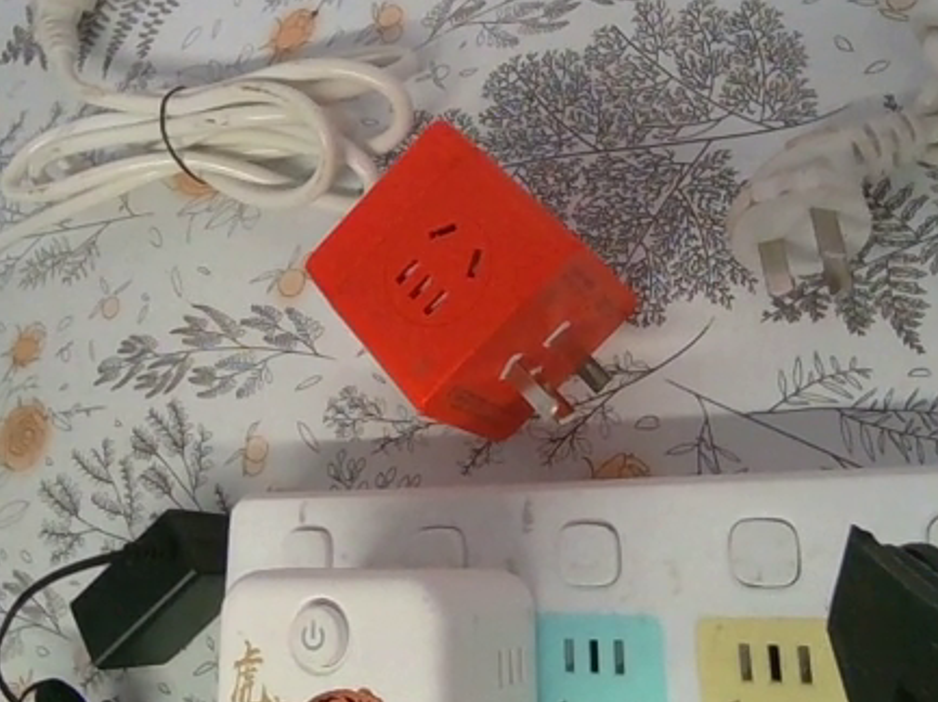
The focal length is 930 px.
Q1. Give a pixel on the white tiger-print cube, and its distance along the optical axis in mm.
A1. (378, 681), 186 millimeters

